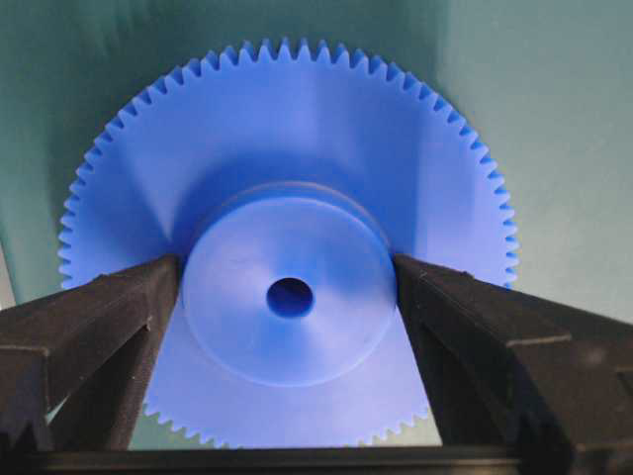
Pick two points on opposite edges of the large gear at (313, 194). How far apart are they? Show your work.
Physical span ≈ 12.3 cm
Edge pixels: (166, 421), (397, 66)
Apparent span = √((397 − 166)² + (421 − 66)²) = 424 px
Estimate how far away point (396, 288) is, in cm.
16.2
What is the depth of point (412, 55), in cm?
16.1
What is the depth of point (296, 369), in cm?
17.3
